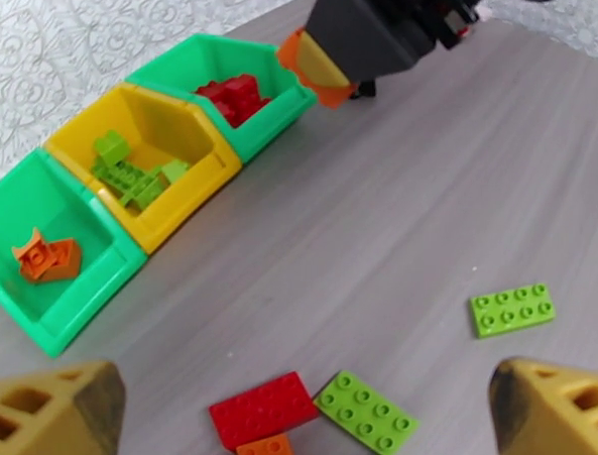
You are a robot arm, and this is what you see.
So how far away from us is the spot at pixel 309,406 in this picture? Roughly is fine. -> Roughly 25 cm.
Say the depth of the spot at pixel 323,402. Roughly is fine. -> The spot at pixel 323,402 sits about 25 cm away.
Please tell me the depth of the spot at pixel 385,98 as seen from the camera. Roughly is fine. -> It's 46 cm away.
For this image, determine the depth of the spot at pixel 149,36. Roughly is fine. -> Maybe 58 cm.
